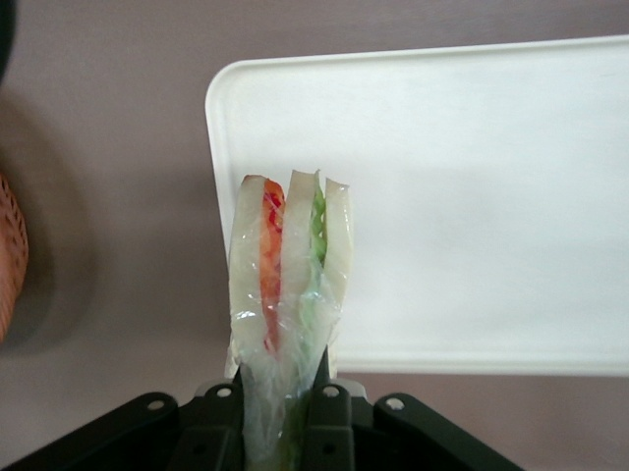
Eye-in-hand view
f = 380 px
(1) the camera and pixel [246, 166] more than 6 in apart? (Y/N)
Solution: Y
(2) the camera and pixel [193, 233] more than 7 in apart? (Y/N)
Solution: Y
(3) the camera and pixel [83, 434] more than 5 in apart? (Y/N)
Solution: N
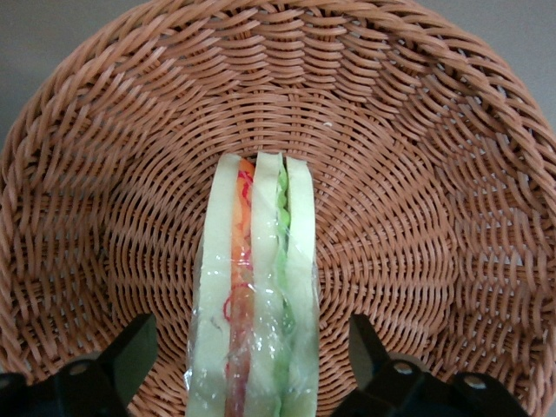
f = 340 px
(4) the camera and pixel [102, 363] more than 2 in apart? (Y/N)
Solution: Y
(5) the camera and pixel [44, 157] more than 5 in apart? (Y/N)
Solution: Y
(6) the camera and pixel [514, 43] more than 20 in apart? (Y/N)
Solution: N
